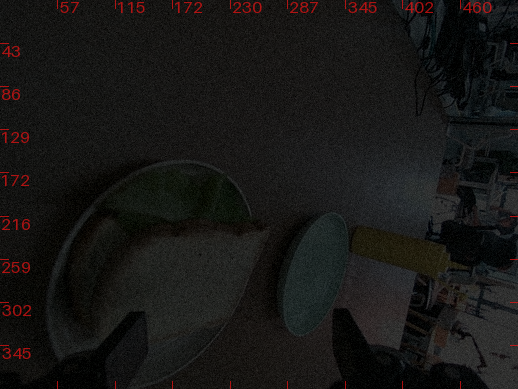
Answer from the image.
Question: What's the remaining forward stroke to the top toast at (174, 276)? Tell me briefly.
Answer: 0.075 m forward.

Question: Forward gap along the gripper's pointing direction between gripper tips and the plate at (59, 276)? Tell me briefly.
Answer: About 0.053 m along the axis.

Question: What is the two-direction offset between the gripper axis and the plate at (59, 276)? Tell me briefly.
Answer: Jog 0.131 m left and 0.003 m up.

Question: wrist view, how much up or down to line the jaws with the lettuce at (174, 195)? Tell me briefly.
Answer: Just 0.057 m up.

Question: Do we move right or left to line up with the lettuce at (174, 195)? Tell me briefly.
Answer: For the lettuce at (174, 195), it's left.

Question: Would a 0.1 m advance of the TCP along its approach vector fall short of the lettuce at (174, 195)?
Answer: nope

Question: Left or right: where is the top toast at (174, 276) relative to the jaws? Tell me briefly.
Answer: The answer is left.

